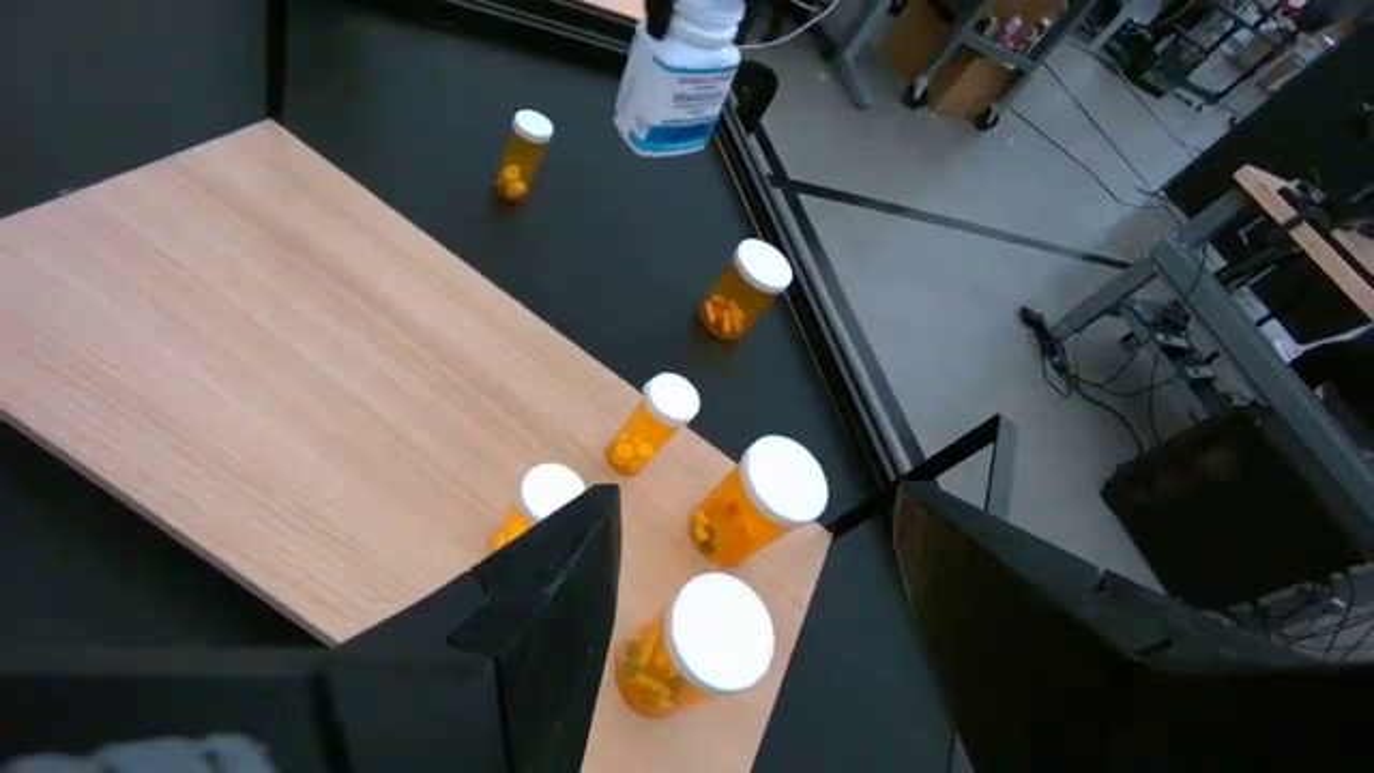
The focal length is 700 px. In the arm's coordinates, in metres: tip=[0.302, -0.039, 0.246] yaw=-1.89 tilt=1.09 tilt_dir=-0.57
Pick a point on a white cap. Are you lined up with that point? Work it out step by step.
White cap: pixel (718, 615)
Where the gripper would land if lowered vertically: (473, 759)
Offset right in the picture ≈ 0.071 m
Offset up in the picture ≈ 0.047 m
Picture right, in the arm's axes = (cos(yaw), sin(yaw)) = (cos(-1.89), sin(-1.89)) = (-0.314, -0.949)
Picture up, in the arm's axes = (-sin(yaw), cos(yaw)) = (0.949, -0.314)
Move = offset right × picture right + offset up × picture up = 0.071 × (-0.314, -0.949) + 0.047 × (0.949, -0.314) = (0.022, -0.082) m
New position = tip + move = (0.302, -0.039) + (0.022, -0.082) = (0.324, -0.121) m
Distance to move = √(0.022² + (-0.082)²) = 0.085 m
Lined up (within 0.02 m)? 0.085 ≥ 0.02, so no
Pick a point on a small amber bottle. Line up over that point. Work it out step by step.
Small amber bottle: pixel (694, 658)
Where the gripper would land if lowered vertically: (473, 759)
Offset right in the picture ≈ 0.061 m
Offset up in the picture ≈ 0.029 m
Picture right, in the arm's axes = (cos(yaw), sin(yaw)) = (cos(-1.89), sin(-1.89)) = (-0.314, -0.949)
Picture up, in the arm's axes = (-sin(yaw), cos(yaw)) = (0.949, -0.314)
Move = offset right × picture right + offset up × picture up = 0.061 × (-0.314, -0.949) + 0.029 × (0.949, -0.314) = (0.008, -0.067) m
New position = tip + move = (0.302, -0.039) + (0.008, -0.067) = (0.310, -0.106) m
Distance to move = √(0.008² + (-0.067)²) = 0.067 m
Lined up before the move (within 0.02 m)? 0.067 ≥ 0.02, so no
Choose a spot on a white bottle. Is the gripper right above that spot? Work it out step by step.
White bottle: pixel (679, 67)
Where the gripper would land if lowered vertically: (473, 759)
Offset right in the picture ≈ 0.012 m
Offset up in the picture ≈ 0.279 m
Picture right, in the arm's axes = (cos(yaw), sin(yaw)) = (cos(-1.89), sin(-1.89)) = (-0.314, -0.949)
Picture up, in the arm's axes = (-sin(yaw), cos(yaw)) = (0.949, -0.314)
Move = offset right × picture right + offset up × picture up = 0.012 × (-0.314, -0.949) + 0.279 × (0.949, -0.314) = (0.261, -0.099) m
New position = tip + move = (0.302, -0.039) + (0.261, -0.099) = (0.563, -0.138) m
Distance to move = √(0.261² + (-0.099)²) = 0.279 m
Lined up (within 0.02 m)? 0.279 ≥ 0.02, so no
